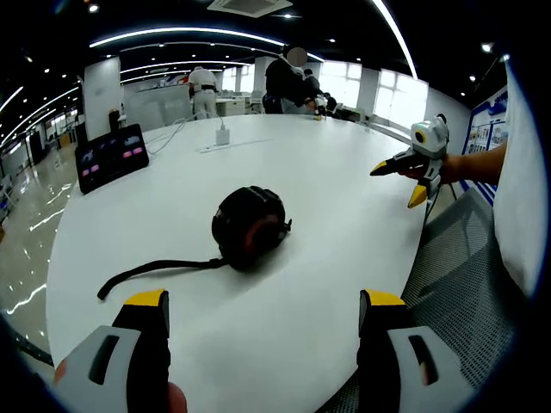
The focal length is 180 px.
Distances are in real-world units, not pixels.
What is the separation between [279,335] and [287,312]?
0.028 meters

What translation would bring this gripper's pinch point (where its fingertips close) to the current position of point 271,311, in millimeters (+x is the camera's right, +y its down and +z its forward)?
(-3, 47, 53)

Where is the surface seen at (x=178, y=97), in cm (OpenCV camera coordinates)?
(-59.9, -72.7, 91.3)

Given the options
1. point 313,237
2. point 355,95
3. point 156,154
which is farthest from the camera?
point 355,95

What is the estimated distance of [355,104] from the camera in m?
4.277

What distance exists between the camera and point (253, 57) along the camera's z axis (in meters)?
4.651

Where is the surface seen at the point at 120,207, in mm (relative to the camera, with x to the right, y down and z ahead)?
(-295, -3, 270)

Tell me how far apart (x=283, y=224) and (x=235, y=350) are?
6.01 inches

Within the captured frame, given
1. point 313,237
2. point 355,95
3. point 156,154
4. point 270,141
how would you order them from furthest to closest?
point 355,95 → point 270,141 → point 156,154 → point 313,237

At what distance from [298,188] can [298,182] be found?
0.94 inches

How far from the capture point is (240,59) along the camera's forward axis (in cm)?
477.4

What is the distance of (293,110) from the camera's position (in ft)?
4.581

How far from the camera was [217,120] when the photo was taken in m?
0.967

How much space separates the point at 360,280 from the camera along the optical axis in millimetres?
203

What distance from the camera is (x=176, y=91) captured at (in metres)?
0.891

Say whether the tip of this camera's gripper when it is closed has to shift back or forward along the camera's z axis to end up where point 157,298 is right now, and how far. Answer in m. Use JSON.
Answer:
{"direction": "back", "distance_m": 0.037}

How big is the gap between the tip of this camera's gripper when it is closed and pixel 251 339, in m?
0.074

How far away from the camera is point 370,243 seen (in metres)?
0.258

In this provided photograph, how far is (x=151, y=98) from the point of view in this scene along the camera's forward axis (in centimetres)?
78.0

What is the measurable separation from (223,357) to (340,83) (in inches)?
243.41

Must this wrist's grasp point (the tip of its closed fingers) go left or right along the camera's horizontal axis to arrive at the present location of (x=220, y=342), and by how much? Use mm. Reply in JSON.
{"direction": "left", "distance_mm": 51}

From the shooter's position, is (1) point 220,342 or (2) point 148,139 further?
(2) point 148,139

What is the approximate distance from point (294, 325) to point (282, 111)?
61.23 inches

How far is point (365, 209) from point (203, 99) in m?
2.596

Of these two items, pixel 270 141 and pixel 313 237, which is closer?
pixel 313 237

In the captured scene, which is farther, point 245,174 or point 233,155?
point 233,155

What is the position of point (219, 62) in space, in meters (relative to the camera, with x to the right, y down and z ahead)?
(-1.780, -5.156, 4.666)
